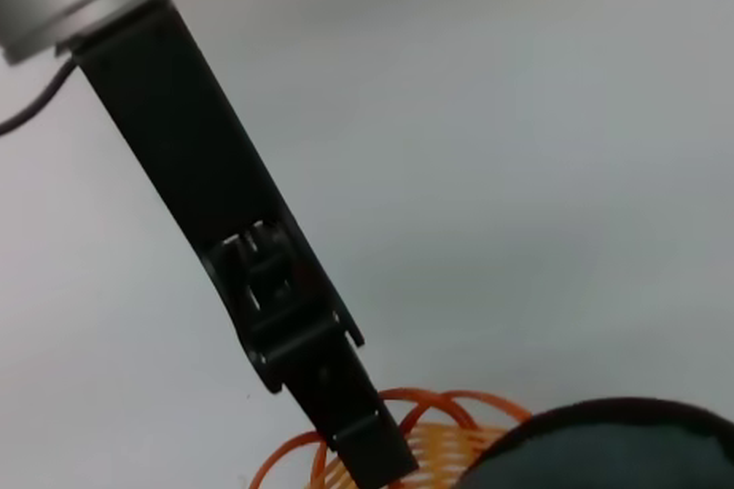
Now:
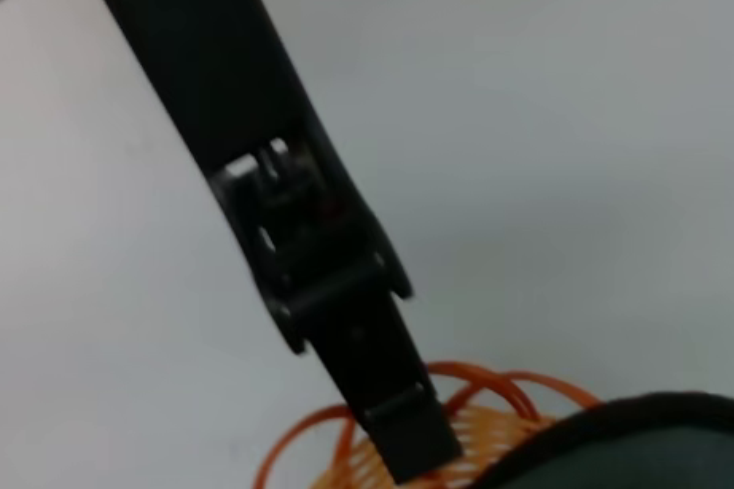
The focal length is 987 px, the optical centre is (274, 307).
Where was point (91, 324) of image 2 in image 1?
[96, 364]
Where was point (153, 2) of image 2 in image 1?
[154, 126]
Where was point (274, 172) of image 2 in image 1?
[255, 246]
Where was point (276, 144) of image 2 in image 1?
[256, 223]
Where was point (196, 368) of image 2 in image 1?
[191, 400]
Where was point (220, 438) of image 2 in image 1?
[214, 462]
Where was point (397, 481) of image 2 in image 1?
out of view
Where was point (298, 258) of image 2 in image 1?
[273, 317]
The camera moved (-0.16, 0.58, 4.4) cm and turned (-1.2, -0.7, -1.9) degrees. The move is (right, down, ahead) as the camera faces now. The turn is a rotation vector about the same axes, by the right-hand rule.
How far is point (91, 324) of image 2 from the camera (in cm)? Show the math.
In image 1: (96, 364)
Lens distortion: small
Corrected for the turn = (96, 364) rotated by (1.2, 0.7, 1.9) degrees = (107, 337)
Parallax in x = 107 - 91 = 16 px
Pixels from centre = 107 - 274 = -167 px
Depth = (focal length * move right - pixels from centre * move ahead) / parallax = (987 * (-0.16) - (-167) * 4.4) / 16 = (-157.92 - (-734.8)) / 16 = 576.88 / 16 = 36.1 cm
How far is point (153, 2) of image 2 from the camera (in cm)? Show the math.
In image 1: (154, 126)
Lens distortion: small
Corrected for the turn = (154, 126) rotated by (1.2, 0.7, 1.9) degrees = (172, 101)
Parallax in y = 101 - 2 = 99 px
Pixels from centre = 101 - 307 = -206 px
Depth = (focal length * move down - pixels from centre * move ahead) / parallax = (987 * 0.58 - (-206) * 4.4) / 99 = (572.46 - (-906.4)) / 99 = 1478.86 / 99 = 14.9 cm
